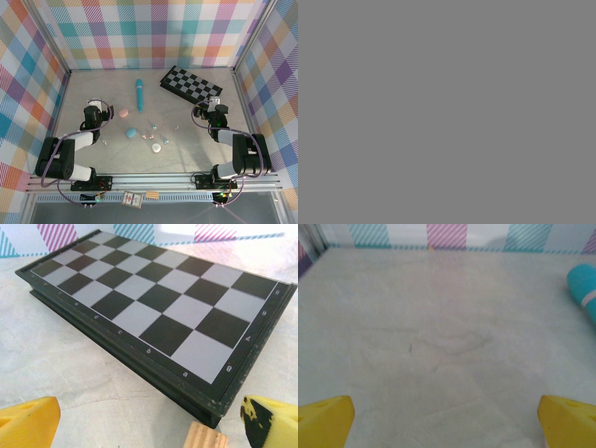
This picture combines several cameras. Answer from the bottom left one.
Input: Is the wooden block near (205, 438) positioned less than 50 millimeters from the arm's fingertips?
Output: No.
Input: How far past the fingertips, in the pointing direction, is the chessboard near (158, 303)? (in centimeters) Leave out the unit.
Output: 13.9
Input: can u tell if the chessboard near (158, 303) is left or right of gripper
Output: right
